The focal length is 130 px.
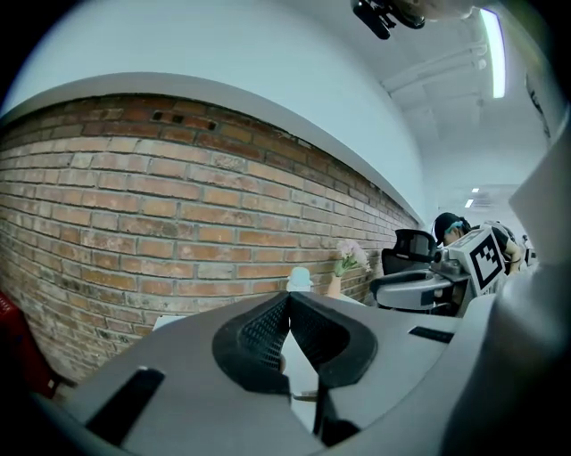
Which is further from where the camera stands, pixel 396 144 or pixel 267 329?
pixel 396 144

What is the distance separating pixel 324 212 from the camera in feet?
1.951

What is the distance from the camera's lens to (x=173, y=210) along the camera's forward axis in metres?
0.315

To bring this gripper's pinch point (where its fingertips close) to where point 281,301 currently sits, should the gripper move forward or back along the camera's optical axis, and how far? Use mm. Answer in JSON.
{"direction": "back", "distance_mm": 23}

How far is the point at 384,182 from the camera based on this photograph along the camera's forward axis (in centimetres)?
69.2

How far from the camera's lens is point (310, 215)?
1.816 feet

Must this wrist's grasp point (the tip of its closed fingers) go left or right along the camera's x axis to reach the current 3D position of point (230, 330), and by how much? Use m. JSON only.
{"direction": "left", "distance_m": 0.033}

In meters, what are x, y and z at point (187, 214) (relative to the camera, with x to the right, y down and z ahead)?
(-0.282, -0.036, 0.336)

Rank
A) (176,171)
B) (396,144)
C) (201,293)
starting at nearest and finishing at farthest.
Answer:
(176,171) → (201,293) → (396,144)

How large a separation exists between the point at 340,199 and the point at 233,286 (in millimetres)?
612

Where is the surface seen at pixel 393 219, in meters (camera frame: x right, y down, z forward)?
(0.986, -0.068, 1.054)

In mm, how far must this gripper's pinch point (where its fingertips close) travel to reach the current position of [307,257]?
456

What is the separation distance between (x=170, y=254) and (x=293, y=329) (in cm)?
40.2

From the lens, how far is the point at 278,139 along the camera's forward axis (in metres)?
0.467

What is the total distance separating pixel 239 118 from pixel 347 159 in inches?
19.31

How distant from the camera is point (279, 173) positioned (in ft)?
1.566

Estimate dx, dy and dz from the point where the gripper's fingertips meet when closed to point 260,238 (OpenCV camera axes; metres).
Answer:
(-0.096, -0.015, 0.338)

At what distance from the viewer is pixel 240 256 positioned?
1.365 ft

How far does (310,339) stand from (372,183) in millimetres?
1029

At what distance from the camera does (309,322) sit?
7.4cm

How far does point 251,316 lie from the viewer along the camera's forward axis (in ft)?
0.206

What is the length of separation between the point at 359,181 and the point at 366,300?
2.842ft

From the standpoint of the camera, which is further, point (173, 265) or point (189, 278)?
point (189, 278)

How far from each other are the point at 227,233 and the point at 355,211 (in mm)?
671

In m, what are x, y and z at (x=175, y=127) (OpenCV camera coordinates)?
(-0.344, -0.309, 0.289)

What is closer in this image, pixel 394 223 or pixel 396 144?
pixel 396 144

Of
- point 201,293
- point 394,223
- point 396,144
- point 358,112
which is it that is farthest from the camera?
point 394,223
